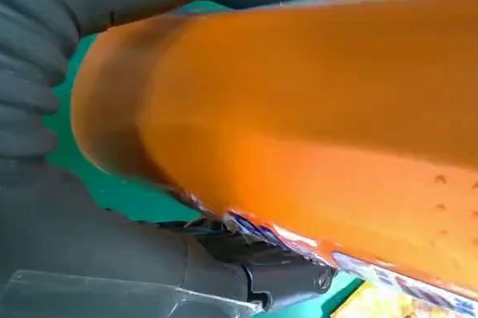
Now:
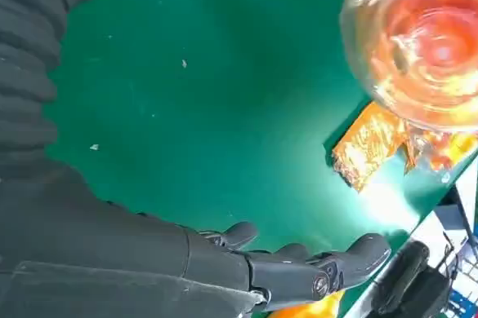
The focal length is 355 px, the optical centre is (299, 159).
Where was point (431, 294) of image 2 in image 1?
out of view
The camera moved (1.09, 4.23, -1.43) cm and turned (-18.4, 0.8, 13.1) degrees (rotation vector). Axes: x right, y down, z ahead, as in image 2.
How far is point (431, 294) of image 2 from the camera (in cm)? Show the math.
Match in image 1: out of view, so can't triangulate
Depth by eye: about 88.7 cm
